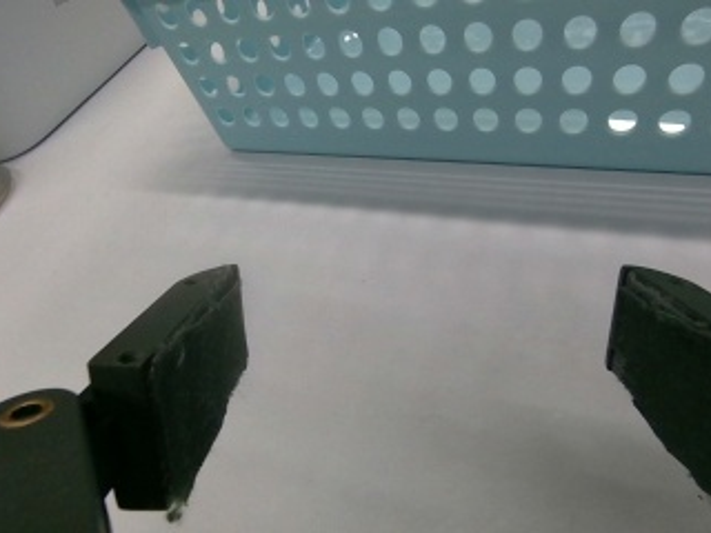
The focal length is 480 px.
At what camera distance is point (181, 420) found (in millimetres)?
72

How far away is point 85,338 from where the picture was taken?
0.186 metres

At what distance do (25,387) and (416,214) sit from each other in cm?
15.3

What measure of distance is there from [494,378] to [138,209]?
0.599ft

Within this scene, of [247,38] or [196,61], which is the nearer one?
[247,38]

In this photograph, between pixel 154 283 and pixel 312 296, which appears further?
pixel 154 283

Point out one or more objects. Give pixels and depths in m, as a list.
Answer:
- light blue perforated basket (538, 76): 0.149 m

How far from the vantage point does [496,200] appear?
175 millimetres

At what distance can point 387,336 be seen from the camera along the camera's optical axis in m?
0.150

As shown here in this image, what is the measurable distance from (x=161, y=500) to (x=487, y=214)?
13.7cm

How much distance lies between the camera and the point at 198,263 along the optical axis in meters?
0.197

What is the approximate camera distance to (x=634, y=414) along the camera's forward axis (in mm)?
115

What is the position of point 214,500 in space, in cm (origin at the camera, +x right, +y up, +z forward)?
(-3.7, -6.3, 13.1)

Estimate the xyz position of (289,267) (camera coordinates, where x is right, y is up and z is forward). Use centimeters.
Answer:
(-2.4, 0.0, 18.1)

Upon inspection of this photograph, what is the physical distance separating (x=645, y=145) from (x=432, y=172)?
0.077 m

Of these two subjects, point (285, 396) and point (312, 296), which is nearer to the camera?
point (285, 396)

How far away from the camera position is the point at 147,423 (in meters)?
0.066

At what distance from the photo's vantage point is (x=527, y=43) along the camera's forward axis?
0.142 meters
